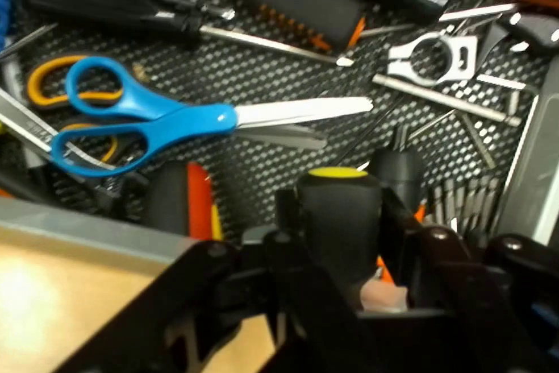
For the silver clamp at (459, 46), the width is 1.4 in.
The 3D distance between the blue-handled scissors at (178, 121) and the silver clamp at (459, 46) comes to 7.9 in.
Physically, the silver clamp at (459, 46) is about 2.3 in in length.
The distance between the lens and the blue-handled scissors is 11.7 in.
